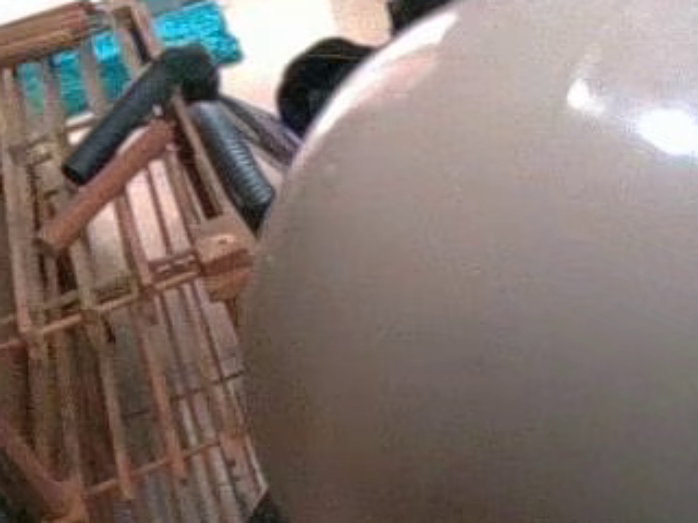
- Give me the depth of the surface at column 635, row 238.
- 0.050 metres
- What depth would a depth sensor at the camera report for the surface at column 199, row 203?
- 0.765 metres
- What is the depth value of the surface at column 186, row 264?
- 0.652 metres
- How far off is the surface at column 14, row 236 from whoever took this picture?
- 0.716 metres
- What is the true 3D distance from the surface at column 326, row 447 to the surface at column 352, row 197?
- 0.017 metres
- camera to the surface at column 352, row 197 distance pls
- 0.059 metres
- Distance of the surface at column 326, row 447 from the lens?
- 0.059 metres
